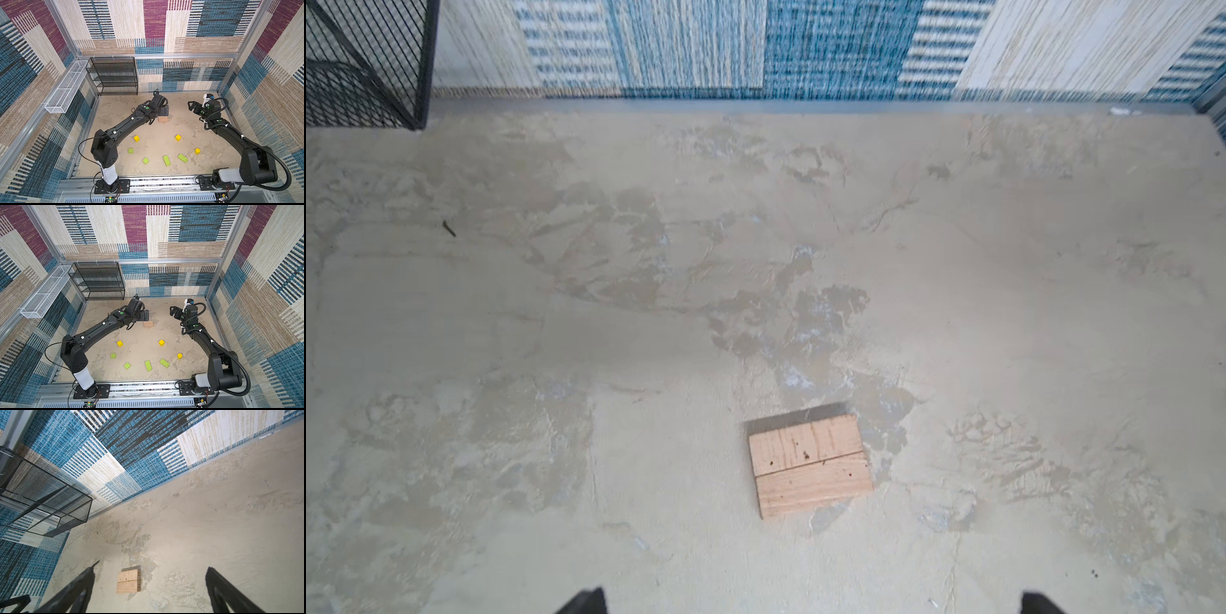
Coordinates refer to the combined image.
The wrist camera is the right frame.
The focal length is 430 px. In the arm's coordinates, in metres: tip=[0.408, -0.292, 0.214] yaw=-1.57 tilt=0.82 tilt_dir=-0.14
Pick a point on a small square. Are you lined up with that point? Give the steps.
Small square: at (811, 466)
Going straight down, the gripper lands at: (759, 526)
Error right in the picture ≈ 0.032 m
Error up in the picture ≈ 0.034 m
Picture right, in the arm's axes = (cos(yaw), sin(yaw)) = (cos(-1.57), sin(-1.57)) = (0.001, -1.000)
Picture up, in the arm's axes = (-sin(yaw), cos(yaw)) = (1.000, 0.001)
Move = error right * picture right + error up * picture up = 0.032 * (0.001, -1.000) + 0.034 * (1.000, 0.001) = (0.034, -0.032) m
Target = tip + move = (0.408, -0.292) + (0.034, -0.032) = (0.442, -0.324) m
Length of the move = sqrt(0.034^2 + (-0.032)^2) = 0.047 m
Lined up (within 0.02 m)? 0.047 >= 0.02, so no
